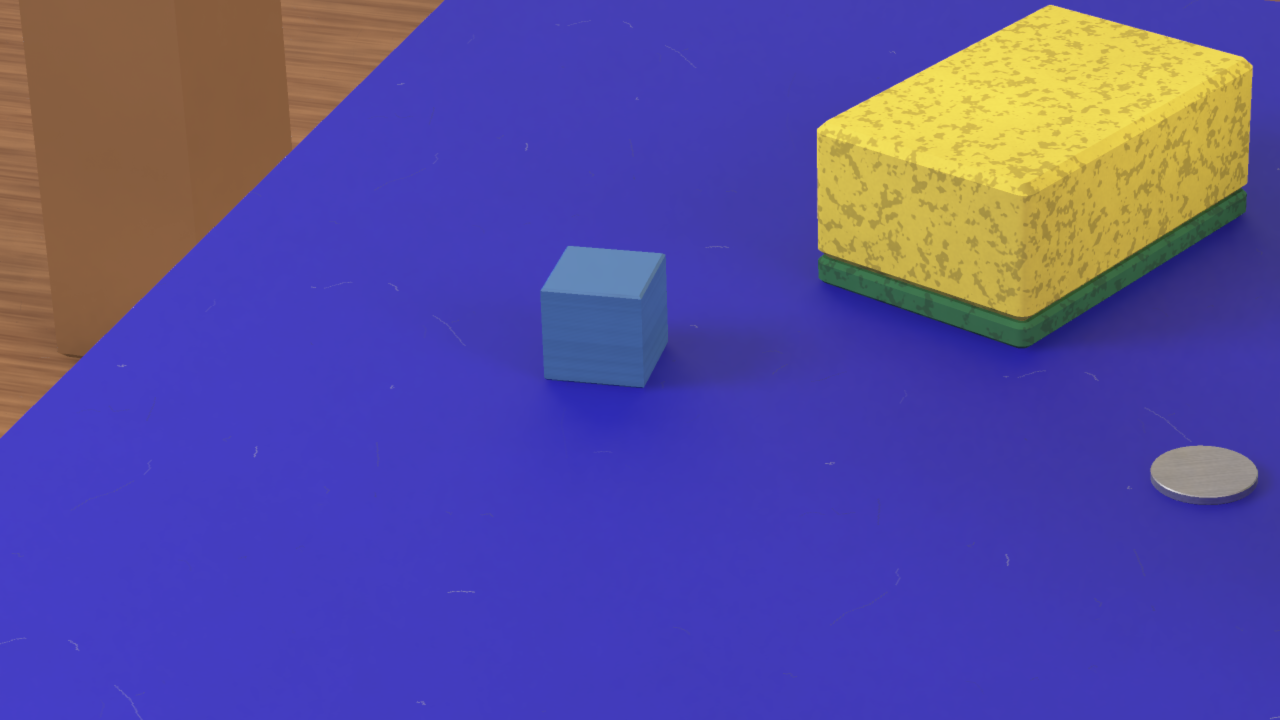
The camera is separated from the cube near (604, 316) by 79.8 centimetres.
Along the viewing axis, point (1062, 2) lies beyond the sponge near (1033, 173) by 18.3 centimetres.
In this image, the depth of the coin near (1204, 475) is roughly 76.0 centimetres.
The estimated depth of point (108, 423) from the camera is 79.7 centimetres.
